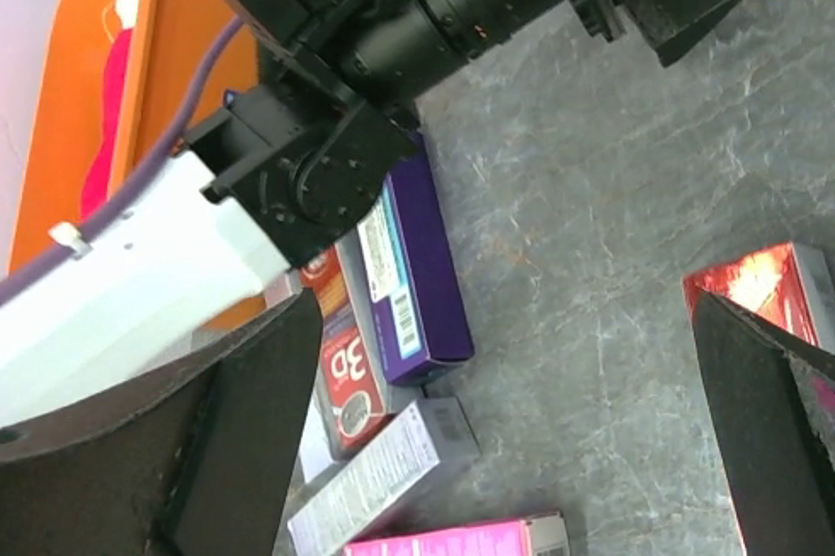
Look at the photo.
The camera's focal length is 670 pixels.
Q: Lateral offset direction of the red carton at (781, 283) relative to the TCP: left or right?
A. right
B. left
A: A. right
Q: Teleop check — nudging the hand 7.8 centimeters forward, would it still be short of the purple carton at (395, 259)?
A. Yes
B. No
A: A. Yes
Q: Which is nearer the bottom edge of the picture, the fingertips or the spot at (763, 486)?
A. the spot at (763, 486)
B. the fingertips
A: A. the spot at (763, 486)
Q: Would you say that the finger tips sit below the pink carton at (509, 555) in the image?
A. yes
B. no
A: B. no
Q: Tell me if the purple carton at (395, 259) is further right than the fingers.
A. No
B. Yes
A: A. No
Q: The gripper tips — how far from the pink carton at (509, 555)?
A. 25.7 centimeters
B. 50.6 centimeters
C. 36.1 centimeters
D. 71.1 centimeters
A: A. 25.7 centimeters
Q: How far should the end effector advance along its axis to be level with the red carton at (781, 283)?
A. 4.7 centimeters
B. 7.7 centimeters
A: B. 7.7 centimeters
